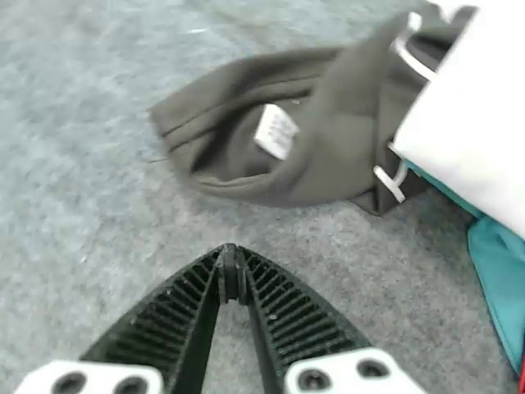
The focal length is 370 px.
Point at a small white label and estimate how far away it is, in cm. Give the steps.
Location: (276, 131)
Opposite edges: (266, 152), (284, 111)
Size in the image = √((284 - 266)² + (152 - 111)²) = 45 px
Physical size ≈ 1.5 cm
Depth = focal length · physical size / size in the image = 370 · 1.5 / 45 = 12.3 cm
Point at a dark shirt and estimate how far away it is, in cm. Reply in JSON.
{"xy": [312, 147], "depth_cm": 13.1}
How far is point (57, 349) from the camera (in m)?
0.137
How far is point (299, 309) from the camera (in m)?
0.095
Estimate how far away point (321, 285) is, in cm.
14.9
